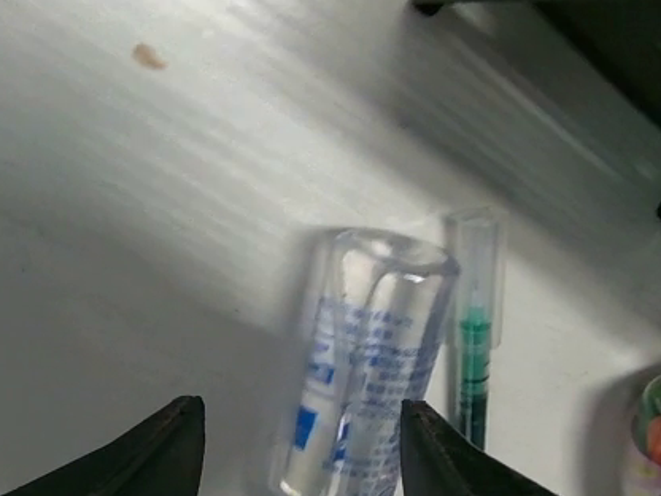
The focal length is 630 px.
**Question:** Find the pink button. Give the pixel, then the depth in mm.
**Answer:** I'd need a view that shows the pink button, and this one doesn't.

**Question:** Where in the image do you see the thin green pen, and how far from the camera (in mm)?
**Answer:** 471,355, 180 millimetres

